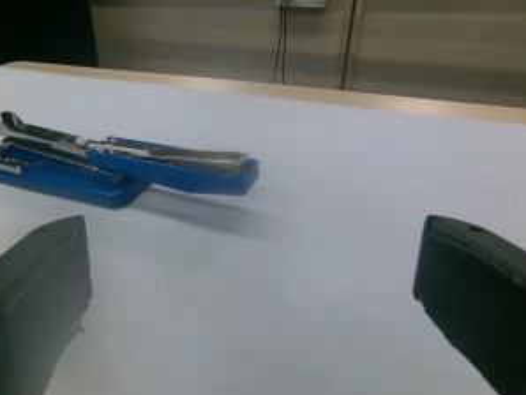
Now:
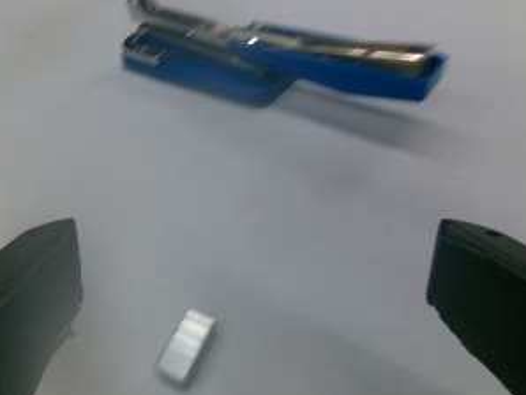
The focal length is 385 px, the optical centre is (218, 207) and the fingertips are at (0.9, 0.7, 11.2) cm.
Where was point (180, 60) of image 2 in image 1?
[43, 170]
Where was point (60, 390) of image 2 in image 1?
out of view
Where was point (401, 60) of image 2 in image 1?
[225, 165]
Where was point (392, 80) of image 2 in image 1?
[222, 179]
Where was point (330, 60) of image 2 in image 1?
[174, 166]
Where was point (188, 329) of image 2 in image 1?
out of view
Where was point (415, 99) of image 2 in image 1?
[241, 193]
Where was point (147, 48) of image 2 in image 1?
[11, 159]
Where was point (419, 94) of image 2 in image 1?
[243, 189]
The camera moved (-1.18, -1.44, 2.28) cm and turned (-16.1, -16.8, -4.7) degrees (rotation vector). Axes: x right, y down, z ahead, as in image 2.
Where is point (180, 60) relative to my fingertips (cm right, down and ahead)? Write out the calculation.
In image 1: (43, 170)
Lens distortion: small, but there's too little parallax to triangulate reliably
Estimated depth ≈ 25.5 cm
Right of the camera = (x - centre x) · depth / focal length = (180 - 218) · 25.5 / 385 = -2.5 cm
Down from the camera = (y - centre y) · depth / focal length = (60 - 207) · 25.5 / 385 = -9.7 cm
From the fingertips = (right, down, depth) - fingertips = (-2.5, -9.7, 25.5) - (0.9, 0.7, 11.2) = (-3.4, -10.4, 14.3) cm
Between the fingers? no
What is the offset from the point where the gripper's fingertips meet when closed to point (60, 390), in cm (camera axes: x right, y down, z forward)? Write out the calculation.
In image 1: out of view, so can't triangulate
Estimated depth ≈ 14.3 cm
Right of the camera = (x - centre x) · depth / focal length = (60 - 218) · 14.3 / 385 = -5.9 cm
Down from the camera = (y - centre y) · depth / focal length = (390 - 207) · 14.3 / 385 = 6.8 cm
From the fingertips = (right, down, depth) - fingertips = (-5.9, 6.8, 14.3) - (0.9, 0.7, 11.2) = (-6.8, 6.1, 3.1) cm
Between the fingers? no
